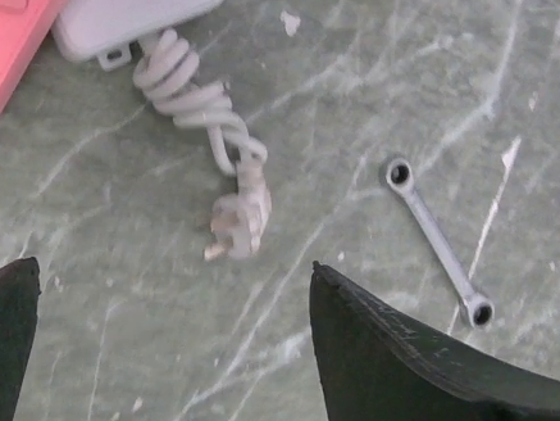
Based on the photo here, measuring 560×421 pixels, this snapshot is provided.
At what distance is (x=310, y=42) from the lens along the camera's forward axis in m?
0.305

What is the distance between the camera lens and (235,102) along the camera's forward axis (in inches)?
11.39

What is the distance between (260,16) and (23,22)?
135mm

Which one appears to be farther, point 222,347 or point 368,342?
point 222,347

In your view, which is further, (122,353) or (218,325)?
(218,325)

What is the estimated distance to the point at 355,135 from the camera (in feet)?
1.076

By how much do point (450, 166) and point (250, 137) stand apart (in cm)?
14.7

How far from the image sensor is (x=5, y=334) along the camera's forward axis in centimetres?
11.7

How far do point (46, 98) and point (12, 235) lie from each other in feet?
0.223

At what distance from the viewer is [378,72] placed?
1.076ft

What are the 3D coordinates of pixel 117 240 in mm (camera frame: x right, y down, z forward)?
(-83, 15, 274)

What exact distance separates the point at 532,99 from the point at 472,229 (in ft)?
0.303

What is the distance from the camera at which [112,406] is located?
0.287 metres

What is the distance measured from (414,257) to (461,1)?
156 millimetres

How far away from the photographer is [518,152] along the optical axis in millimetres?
386

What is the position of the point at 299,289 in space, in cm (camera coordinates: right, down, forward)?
(1.0, 4.6, 32.8)

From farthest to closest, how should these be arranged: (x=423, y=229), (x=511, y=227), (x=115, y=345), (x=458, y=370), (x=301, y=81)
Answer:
(x=511, y=227), (x=423, y=229), (x=301, y=81), (x=115, y=345), (x=458, y=370)

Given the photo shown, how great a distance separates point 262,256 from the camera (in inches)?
12.36

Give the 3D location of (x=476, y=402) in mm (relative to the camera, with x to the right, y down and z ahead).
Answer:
(21, 21, 65)

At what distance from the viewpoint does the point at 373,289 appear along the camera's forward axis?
35.2 cm

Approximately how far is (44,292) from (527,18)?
0.333m

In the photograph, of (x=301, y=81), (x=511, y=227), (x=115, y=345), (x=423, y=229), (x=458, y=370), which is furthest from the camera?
(x=511, y=227)

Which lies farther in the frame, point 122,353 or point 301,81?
point 301,81
